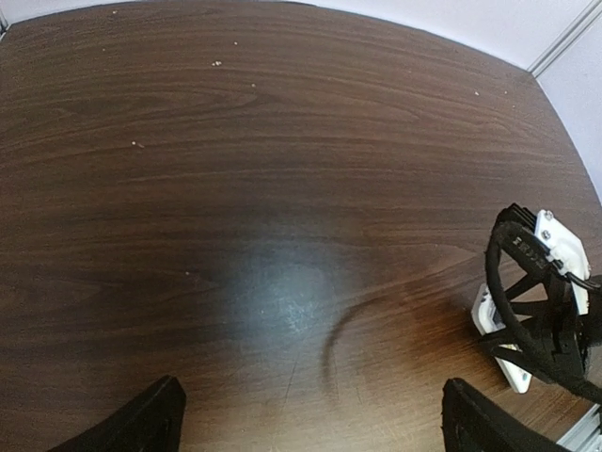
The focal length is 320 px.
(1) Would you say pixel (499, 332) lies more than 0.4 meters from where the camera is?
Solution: Nope
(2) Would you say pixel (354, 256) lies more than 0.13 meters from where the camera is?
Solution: Yep
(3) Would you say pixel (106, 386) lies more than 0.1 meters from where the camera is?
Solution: Yep
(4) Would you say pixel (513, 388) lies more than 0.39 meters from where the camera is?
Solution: Nope
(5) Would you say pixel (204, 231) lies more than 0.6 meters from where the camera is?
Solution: Nope
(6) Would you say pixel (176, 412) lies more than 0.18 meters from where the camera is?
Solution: Nope
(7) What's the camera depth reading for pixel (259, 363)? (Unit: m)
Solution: 0.226
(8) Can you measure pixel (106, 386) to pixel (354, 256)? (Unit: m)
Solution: 0.234
